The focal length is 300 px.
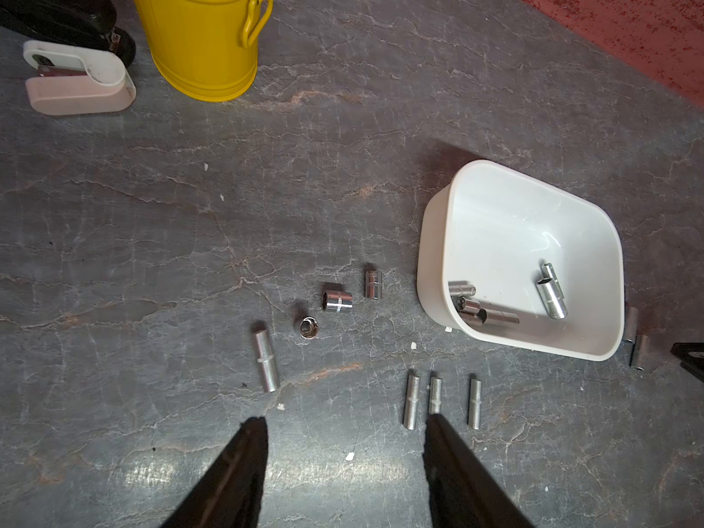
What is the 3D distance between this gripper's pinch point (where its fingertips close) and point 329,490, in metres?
0.223

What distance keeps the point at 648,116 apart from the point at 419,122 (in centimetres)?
49.6

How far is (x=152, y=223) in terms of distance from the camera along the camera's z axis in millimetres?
243

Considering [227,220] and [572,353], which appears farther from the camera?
[572,353]

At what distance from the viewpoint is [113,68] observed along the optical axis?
0.726 feet

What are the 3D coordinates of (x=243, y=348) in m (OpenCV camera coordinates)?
(-0.094, 0.069, 0.256)

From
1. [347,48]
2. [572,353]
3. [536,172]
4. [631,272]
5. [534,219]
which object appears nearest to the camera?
[572,353]

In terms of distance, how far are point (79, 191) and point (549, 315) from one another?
0.505m

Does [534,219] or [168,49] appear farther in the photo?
[534,219]

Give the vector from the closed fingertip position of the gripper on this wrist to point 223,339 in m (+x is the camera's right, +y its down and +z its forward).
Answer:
(-0.108, 0.011, 0.156)

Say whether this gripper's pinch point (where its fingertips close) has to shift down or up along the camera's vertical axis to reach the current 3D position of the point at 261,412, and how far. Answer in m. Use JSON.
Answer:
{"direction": "down", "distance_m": 0.070}

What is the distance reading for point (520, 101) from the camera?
0.427m

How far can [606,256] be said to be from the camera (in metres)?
0.355

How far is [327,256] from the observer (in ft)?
0.967

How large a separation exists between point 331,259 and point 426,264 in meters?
0.096

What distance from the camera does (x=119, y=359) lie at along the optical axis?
224 millimetres

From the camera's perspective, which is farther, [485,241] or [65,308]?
[485,241]

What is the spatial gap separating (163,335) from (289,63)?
274 millimetres

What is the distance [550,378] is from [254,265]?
1.249ft

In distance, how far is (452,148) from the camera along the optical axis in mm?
369

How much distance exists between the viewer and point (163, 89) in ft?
0.850

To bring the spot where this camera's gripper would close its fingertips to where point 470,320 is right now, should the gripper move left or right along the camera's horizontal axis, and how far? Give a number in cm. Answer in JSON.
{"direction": "right", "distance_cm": 13.1}

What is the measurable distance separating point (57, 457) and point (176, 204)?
0.625ft

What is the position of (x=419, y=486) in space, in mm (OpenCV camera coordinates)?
(67, 208, 299)

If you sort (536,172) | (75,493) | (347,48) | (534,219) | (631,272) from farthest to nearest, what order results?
1. (631,272)
2. (536,172)
3. (534,219)
4. (347,48)
5. (75,493)

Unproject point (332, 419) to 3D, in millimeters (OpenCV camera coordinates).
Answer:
(-19, 135, 276)

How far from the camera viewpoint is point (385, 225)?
0.322m
